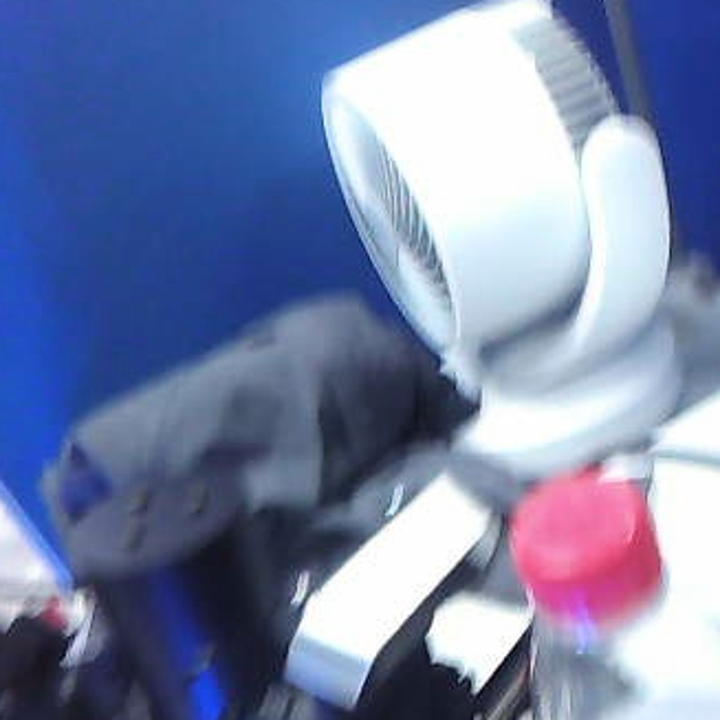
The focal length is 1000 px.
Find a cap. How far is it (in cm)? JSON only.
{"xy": [586, 544], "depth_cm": 20.1}
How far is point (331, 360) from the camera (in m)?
0.608
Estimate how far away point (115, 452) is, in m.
0.545
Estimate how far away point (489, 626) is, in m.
0.526
